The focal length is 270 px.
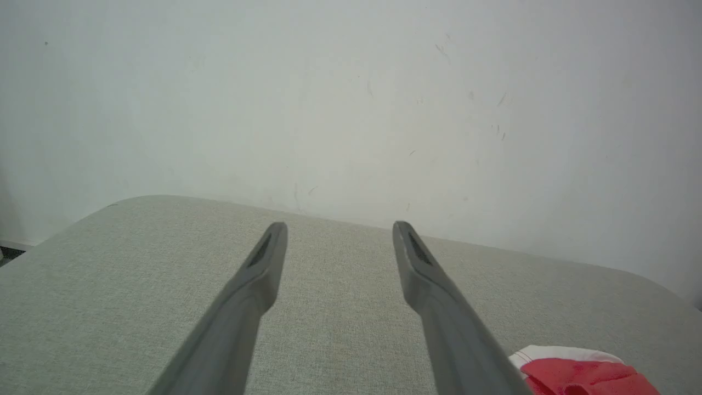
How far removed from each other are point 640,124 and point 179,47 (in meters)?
0.965

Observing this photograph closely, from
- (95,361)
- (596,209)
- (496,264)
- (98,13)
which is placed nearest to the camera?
(95,361)

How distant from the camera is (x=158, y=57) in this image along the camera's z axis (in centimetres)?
51.5

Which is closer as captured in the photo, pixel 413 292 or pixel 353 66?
pixel 413 292

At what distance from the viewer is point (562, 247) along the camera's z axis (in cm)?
68.2

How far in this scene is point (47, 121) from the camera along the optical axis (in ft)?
1.839

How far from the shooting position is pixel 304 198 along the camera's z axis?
632 mm

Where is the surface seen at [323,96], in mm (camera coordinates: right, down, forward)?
(-52, -185, 542)

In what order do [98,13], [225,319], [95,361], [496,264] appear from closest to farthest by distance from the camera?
[225,319]
[95,361]
[496,264]
[98,13]

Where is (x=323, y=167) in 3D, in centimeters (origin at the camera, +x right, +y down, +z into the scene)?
(-5.6, -4.7, 60.1)

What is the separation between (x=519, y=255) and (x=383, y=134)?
348 mm

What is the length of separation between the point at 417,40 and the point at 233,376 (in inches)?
22.28

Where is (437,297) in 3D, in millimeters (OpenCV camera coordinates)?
(24, 29, 72)

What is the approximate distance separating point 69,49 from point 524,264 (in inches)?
37.18

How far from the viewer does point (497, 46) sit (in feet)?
1.649

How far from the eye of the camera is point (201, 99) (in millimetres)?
547

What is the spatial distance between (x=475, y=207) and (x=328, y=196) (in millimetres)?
347

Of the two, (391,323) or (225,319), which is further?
(391,323)

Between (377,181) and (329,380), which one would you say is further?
(377,181)

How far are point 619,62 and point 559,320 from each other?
529 millimetres

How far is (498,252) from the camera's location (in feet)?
1.590

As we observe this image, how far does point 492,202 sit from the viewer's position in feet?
2.076

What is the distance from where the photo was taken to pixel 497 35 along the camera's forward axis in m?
0.495
